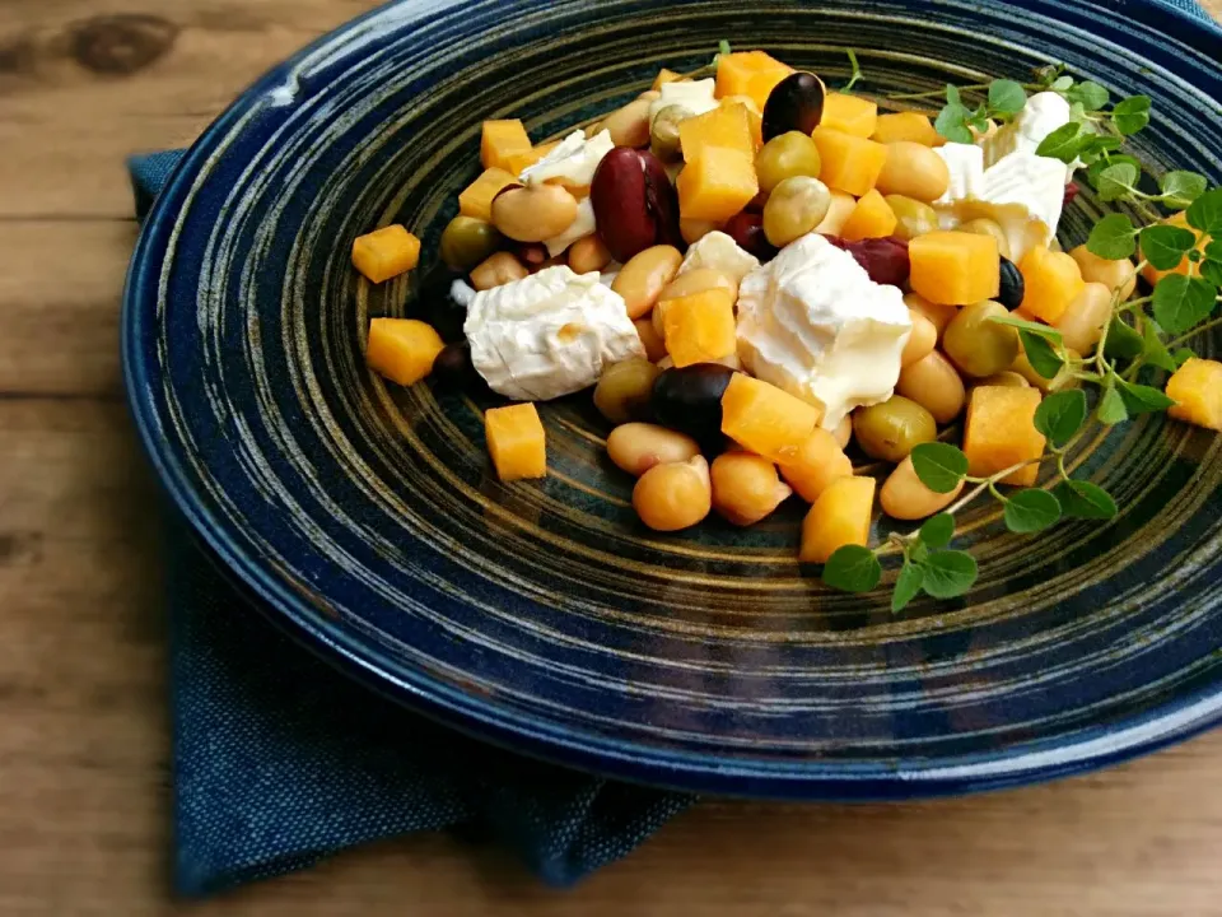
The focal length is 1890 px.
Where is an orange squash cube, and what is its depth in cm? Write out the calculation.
Pixel: (1003, 433)
Edge pixels: (998, 386), (1007, 483)
Span in the image = sqrt((1007 - 998)^2 + (483 - 386)^2) = 97 px
Actual span ≈ 1.5 cm
Distance from the camera = focal length * actual span / span in the image = 1890 * 1.5 / 97 = 29.2 cm
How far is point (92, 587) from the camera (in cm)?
29.7
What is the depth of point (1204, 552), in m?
0.275
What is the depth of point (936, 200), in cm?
31.8
